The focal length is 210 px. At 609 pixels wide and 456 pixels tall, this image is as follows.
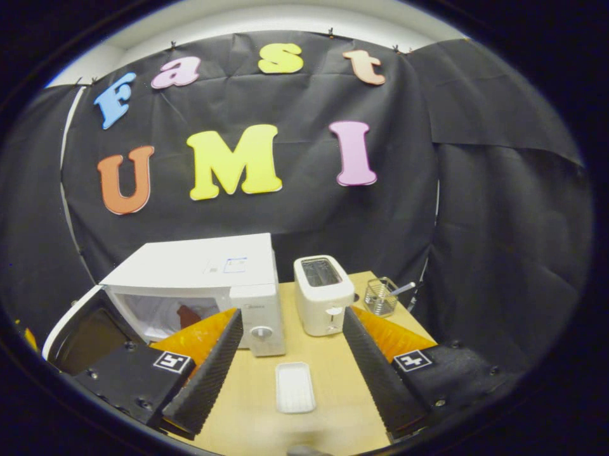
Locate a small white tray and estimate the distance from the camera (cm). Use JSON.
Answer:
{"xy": [295, 386], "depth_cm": 29.4}

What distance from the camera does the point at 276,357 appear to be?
0.388m

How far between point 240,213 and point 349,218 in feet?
1.446

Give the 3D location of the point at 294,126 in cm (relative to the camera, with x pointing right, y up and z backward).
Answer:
(-2.9, 45.1, -70.7)

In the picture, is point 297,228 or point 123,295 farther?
point 297,228

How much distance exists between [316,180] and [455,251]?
77.4cm

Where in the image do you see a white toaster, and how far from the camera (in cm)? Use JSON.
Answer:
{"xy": [322, 294], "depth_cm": 42.9}

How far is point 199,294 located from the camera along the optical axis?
0.306m

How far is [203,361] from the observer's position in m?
0.066

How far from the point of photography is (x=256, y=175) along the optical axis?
0.730 metres

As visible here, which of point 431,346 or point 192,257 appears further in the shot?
point 192,257

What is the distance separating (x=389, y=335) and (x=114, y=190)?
1.004m

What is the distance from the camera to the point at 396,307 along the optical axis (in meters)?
0.557

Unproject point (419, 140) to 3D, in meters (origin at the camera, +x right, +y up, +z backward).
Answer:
(0.563, 0.479, -0.781)

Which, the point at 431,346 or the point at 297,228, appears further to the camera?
the point at 297,228

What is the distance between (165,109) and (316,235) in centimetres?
88.5

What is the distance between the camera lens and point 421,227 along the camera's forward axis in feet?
2.990

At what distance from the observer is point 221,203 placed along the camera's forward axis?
0.723 metres

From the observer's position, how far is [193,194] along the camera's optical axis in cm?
68.7
